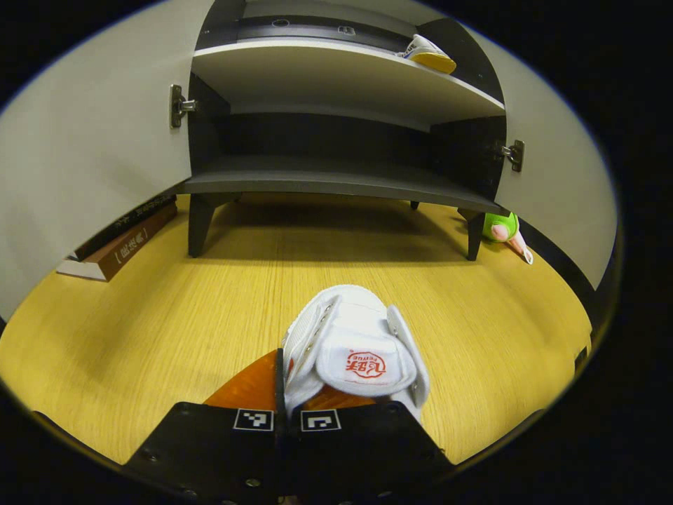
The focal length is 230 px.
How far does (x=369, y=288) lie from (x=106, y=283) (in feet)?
1.179

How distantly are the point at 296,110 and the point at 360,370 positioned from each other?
0.494m

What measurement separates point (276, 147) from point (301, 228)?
0.220 m

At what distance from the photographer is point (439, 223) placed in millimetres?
498

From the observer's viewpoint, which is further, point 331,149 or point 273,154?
point 331,149

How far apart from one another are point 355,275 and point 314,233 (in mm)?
123

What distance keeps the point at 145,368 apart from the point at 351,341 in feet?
0.606

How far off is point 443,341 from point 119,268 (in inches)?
17.04

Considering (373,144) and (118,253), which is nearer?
(118,253)

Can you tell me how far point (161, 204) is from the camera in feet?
1.037

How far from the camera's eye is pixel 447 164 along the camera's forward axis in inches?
16.14

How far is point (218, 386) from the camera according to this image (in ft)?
0.435

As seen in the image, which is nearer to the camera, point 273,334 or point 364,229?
point 273,334

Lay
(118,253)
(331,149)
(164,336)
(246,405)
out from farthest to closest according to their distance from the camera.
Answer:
(331,149), (118,253), (164,336), (246,405)

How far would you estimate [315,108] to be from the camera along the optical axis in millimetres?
376

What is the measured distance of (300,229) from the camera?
0.376 m

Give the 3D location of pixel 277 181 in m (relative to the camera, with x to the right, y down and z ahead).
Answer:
(-0.058, -0.084, 0.214)

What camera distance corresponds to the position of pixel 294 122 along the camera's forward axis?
39.0 cm

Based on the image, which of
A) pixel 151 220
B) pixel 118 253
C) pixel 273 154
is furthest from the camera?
pixel 273 154

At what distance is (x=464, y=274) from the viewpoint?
12.59 inches

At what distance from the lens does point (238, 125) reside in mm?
366

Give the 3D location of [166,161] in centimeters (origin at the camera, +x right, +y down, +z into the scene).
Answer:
(-15.4, -10.0, 14.9)

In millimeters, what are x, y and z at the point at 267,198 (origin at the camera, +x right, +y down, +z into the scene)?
(-158, -144, 492)
